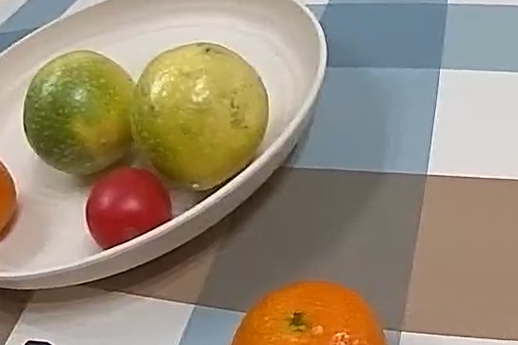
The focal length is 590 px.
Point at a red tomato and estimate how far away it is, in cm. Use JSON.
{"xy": [130, 202], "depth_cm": 19.3}
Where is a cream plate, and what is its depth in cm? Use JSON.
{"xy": [46, 245], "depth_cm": 22.3}
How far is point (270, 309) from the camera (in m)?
0.15
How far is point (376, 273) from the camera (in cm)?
19.3
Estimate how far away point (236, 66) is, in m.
0.21
